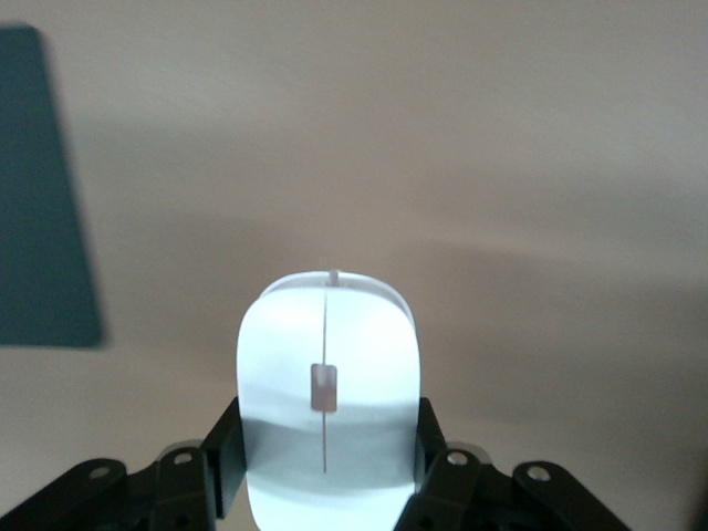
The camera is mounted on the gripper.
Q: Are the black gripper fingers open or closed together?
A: Open, on either side of the mouse
Q: Estimate the camera's range to the surface at column 200, row 309.
A: 11.1 inches
Q: So how far away from us is the small glossy white oval mouse at column 326, row 402 in this picture?
A: 5.0 inches
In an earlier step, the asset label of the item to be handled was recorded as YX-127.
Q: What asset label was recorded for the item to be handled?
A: YX-127
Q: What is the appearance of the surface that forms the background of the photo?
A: It is a plain, smooth, greyish-beige surface with soft shadows and faint reflections.
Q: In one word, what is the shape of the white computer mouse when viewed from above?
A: Oval
